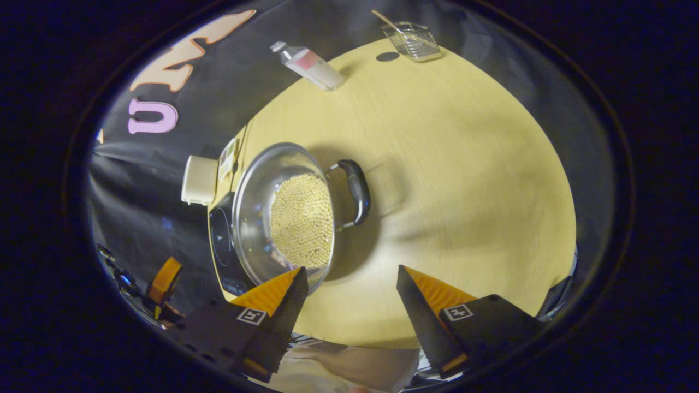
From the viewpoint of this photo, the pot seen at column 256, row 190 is 327 mm away.
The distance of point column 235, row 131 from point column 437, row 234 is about 771 mm.
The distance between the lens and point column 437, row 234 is 188 mm.
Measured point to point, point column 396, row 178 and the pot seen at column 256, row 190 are 275 mm apart.
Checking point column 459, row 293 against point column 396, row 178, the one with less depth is point column 459, row 293.
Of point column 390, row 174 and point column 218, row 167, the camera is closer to point column 390, row 174.
